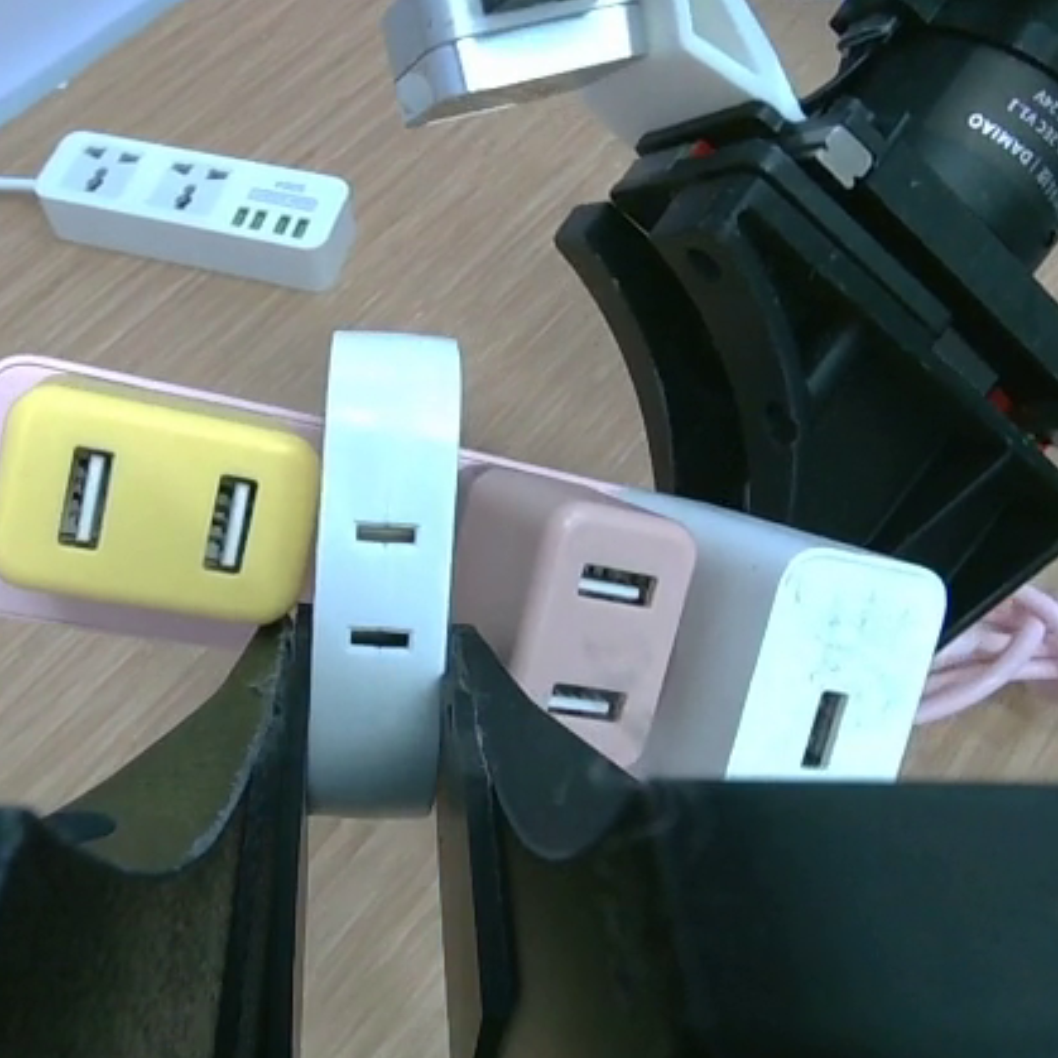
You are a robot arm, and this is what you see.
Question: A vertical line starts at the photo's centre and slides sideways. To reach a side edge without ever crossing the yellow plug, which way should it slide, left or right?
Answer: right

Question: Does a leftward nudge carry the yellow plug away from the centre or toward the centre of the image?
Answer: away from the centre

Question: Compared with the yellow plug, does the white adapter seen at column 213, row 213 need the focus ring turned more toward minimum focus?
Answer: no

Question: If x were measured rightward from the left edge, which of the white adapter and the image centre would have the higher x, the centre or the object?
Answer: the centre

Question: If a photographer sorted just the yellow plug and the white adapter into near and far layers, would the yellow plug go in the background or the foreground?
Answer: the foreground

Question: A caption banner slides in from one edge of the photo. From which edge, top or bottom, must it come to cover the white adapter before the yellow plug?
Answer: top

